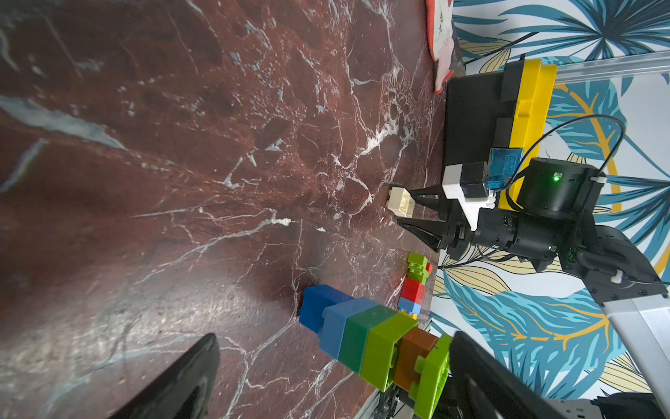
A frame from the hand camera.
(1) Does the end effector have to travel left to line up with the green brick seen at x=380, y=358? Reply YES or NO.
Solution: NO
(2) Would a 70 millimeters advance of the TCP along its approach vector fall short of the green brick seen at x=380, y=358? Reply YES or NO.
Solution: NO
